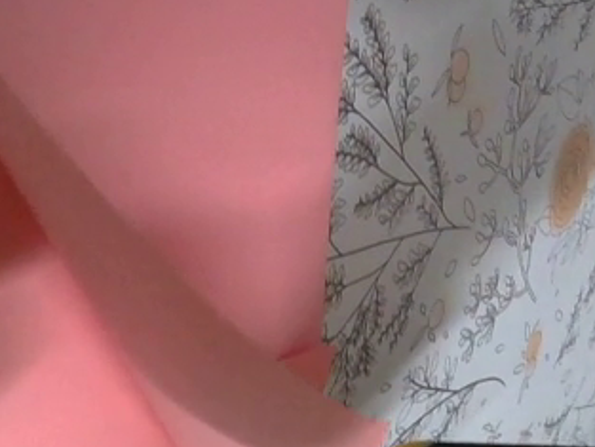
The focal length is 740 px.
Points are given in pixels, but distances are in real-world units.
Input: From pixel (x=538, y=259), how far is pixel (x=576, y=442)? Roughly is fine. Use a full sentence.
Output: Pixel (x=538, y=259) and pixel (x=576, y=442) sit about 160 millimetres from each other.
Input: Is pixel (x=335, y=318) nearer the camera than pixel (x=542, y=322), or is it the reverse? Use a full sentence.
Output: Between pixel (x=335, y=318) and pixel (x=542, y=322), the one more in the foreground is pixel (x=335, y=318).
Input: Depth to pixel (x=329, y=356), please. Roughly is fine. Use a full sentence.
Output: The distance from the camera to pixel (x=329, y=356) is 173 millimetres.
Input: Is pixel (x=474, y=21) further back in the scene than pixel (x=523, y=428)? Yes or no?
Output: no
